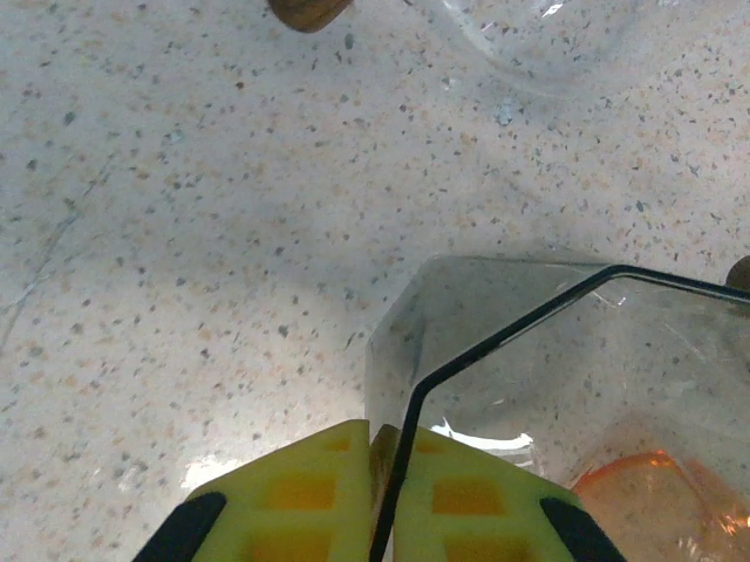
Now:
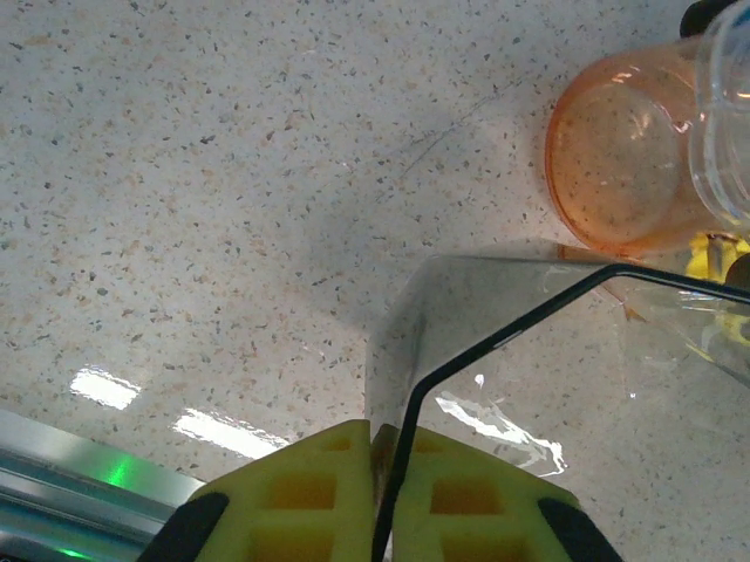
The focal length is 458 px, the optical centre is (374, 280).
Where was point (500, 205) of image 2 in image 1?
[160, 357]
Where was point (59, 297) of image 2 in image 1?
out of view
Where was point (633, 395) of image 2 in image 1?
hidden
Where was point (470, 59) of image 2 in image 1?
[6, 180]
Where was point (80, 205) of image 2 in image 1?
out of view
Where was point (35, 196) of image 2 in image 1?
out of view
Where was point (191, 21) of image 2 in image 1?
out of view
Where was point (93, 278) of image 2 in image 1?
out of view
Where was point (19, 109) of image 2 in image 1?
out of view
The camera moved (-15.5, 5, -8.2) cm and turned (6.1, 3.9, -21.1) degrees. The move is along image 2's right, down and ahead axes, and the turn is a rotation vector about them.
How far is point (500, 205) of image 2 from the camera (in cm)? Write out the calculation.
Match in image 1: (160, 357)
Lens distortion: small
With the camera's turn undone = (160, 357) rotated by (-6.1, -3.9, 21.1) degrees = (94, 318)
Parallax in x = 94 - 500 = -406 px
Pixels from centre = 94 - 374 = -280 px
Depth = (focal length * move right - pixels from centre * move ahead) / parallax = (458 * (-15.5) - (-280) * (-8.2)) / (-406) = (-7099 - 2296) / (-406) = -9395 / (-406) = 23.1 cm
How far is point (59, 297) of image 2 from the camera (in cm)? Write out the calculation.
Match in image 1: out of view, so can't triangulate
Depth by eye: about 18.3 cm
